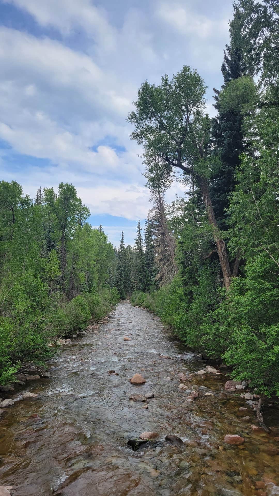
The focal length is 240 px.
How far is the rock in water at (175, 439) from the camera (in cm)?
446.1
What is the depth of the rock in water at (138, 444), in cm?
436.3
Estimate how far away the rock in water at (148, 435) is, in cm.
461.7
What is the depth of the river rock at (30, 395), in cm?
619.9
